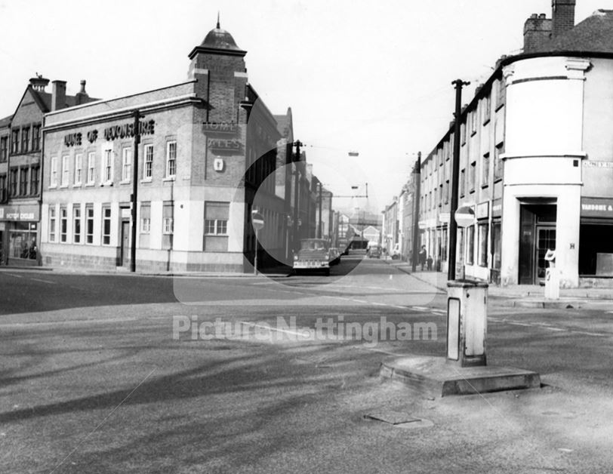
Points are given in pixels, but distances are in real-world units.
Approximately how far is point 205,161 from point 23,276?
1219 centimetres

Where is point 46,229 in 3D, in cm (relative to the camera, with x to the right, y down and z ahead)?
(-1834, -51, 5206)

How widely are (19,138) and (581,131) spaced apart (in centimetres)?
4420

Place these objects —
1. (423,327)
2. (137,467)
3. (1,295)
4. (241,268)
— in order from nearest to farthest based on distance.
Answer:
1. (137,467)
2. (423,327)
3. (1,295)
4. (241,268)

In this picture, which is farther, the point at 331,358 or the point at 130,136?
the point at 130,136

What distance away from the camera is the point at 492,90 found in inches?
1316

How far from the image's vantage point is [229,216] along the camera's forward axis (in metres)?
39.0

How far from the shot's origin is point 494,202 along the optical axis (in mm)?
32303

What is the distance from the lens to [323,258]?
3785cm

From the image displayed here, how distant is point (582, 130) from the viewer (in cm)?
2837

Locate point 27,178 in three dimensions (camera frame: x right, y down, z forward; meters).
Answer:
(-21.05, -4.42, 55.62)

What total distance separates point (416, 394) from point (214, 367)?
2950mm

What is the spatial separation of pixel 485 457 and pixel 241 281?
26.5 metres

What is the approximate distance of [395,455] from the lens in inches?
238

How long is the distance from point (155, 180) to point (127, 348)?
101 feet

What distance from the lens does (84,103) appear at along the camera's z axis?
5919 centimetres

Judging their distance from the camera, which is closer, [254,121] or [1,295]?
[1,295]

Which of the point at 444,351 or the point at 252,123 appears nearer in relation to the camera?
the point at 444,351

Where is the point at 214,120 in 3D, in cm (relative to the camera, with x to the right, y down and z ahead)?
(-491, -624, 3938)

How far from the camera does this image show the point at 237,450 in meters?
6.13

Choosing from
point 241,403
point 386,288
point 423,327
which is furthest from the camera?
point 386,288

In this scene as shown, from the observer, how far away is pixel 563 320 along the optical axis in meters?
17.0

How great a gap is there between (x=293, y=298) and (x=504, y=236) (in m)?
11.6
